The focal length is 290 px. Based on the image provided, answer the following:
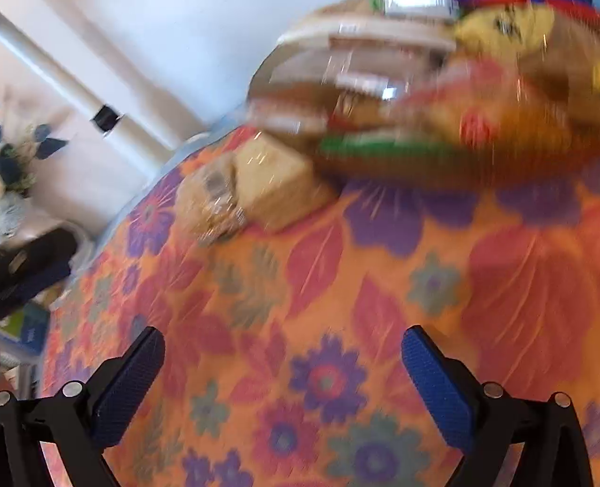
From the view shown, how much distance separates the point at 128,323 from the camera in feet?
0.794

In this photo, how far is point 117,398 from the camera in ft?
0.205

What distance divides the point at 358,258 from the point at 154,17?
0.389m

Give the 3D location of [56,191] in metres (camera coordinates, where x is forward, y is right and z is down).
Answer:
(0.376, -0.431, -0.098)

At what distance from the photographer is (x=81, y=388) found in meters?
0.056

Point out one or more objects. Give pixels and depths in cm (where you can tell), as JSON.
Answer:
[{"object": "orange floral cloth", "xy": [327, 323], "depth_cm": 14.1}, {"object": "bowl", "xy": [515, 168]}, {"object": "cracker bag", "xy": [209, 210], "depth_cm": 19.8}]

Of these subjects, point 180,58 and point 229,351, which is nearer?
point 229,351

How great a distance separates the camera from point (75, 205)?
41.2cm

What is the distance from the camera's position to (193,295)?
208mm

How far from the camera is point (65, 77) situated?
0.722 feet

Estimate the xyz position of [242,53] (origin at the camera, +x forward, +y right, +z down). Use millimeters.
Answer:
(334, -74, -264)

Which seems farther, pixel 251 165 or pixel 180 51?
pixel 180 51

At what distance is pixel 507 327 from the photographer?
0.309 ft

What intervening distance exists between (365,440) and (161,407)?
0.484ft

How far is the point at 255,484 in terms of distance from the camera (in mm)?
109

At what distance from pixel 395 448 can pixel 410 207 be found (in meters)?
0.118

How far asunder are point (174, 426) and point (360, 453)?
12.7 cm
